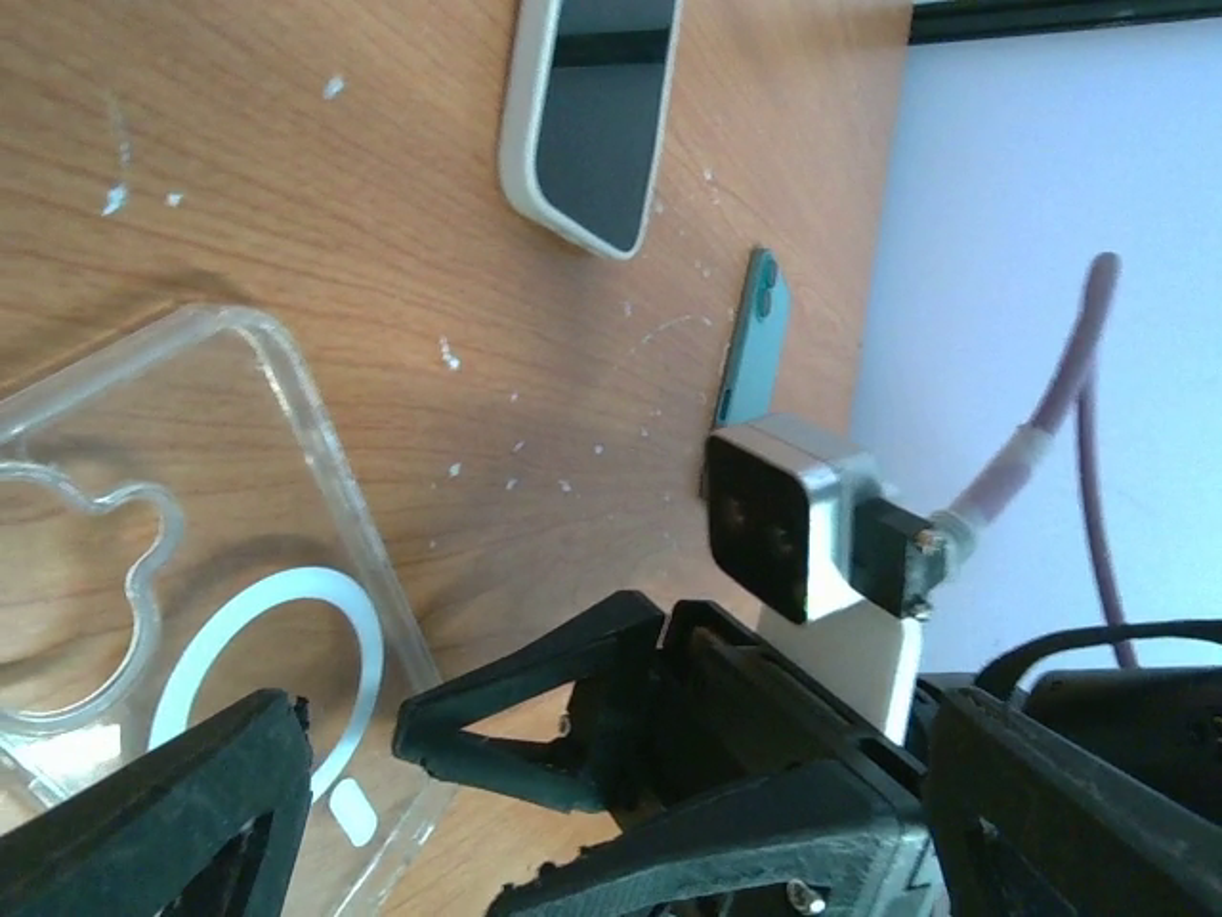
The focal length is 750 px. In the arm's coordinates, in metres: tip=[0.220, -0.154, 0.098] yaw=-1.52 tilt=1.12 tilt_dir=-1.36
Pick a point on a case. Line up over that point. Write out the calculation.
Case: pixel (193, 554)
Where the gripper would land: (159, 591)
Offset right in the image: about 0.008 m
Offset up in the image: about 0.005 m
Image right, in the arm's axes = (cos(yaw), sin(yaw)) = (cos(-1.52), sin(-1.52)) = (0.051, -0.999)
Image up, in the arm's axes = (-sin(yaw), cos(yaw)) = (0.999, 0.051)
Move = offset right * image right + offset up * image up = 0.008 * (0.051, -0.999) + 0.005 * (0.999, 0.051) = (0.005, -0.008) m
Goal = tip + move = (0.220, -0.154) + (0.005, -0.008) = (0.225, -0.162) m
Length of the move = sqrt(0.005^2 + (-0.008)^2) = 0.009 m
Lined up before the move (within 0.02 m)? 0.009 < 0.02, so yes
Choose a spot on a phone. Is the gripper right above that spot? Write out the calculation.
Phone: pixel (583, 125)
Where the gripper would land: (159, 591)
Offset right in the image: about 0.136 m
Offset up in the image: about 0.093 m
Image right, in the arm's axes = (cos(yaw), sin(yaw)) = (cos(-1.52), sin(-1.52)) = (0.051, -0.999)
Image up, in the arm's axes = (-sin(yaw), cos(yaw)) = (0.999, 0.051)
Move = offset right * image right + offset up * image up = 0.136 * (0.051, -0.999) + 0.093 * (0.999, 0.051) = (0.100, -0.131) m
Goal = tip + move = (0.220, -0.154) + (0.100, -0.131) = (0.320, -0.285) m
Length of the move = sqrt(0.100^2 + (-0.131)^2) = 0.165 m
Lined up (within 0.02 m)? 0.165 >= 0.02, so no
